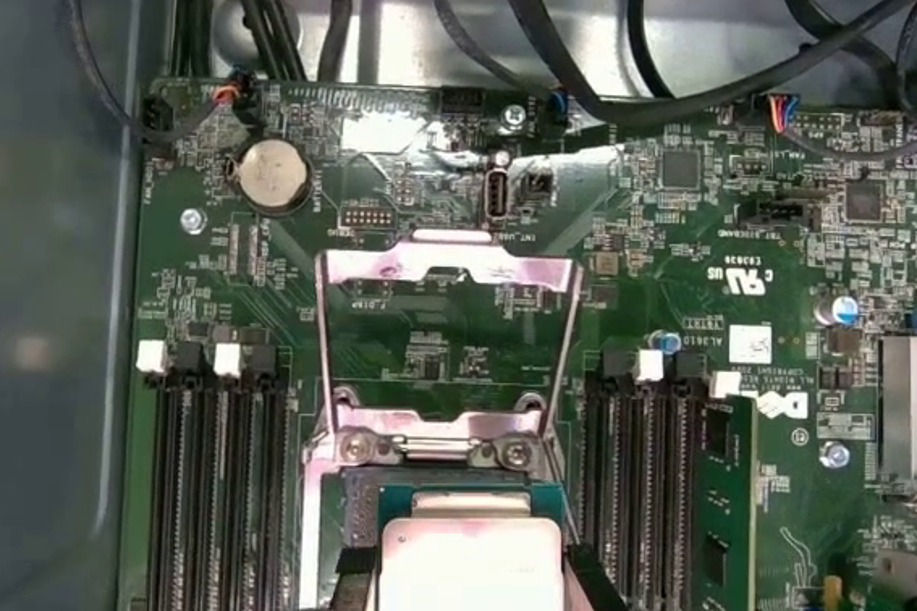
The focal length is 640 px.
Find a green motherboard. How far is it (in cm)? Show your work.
Position in the image: (718, 243)
Endpoints: (139, 365), (881, 394)
Size in pixels = √((881 - 139)² + (394 - 365)²) = 743 px
Real size ≈ 21.7 cm
Distance = focal length · real size / size in pixels = 640 · 21.7 / 743 = 18.7 cm
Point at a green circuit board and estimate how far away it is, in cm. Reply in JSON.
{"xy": [654, 210], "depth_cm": 19.5}
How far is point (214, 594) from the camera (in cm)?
18.3
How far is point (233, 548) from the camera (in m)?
0.184
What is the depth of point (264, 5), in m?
0.203
